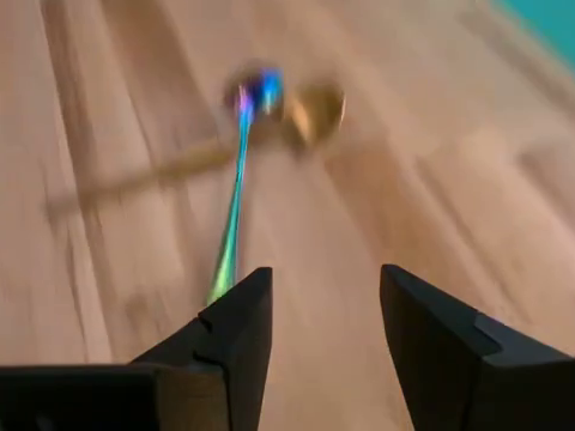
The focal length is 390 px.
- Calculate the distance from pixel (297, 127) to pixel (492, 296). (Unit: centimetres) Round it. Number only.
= 13
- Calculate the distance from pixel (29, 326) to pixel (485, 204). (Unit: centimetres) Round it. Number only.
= 24
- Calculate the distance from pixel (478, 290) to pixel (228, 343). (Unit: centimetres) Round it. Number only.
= 15
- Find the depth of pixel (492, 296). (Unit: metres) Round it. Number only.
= 0.18
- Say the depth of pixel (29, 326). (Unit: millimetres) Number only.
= 190
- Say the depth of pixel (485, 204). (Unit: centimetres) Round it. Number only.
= 20
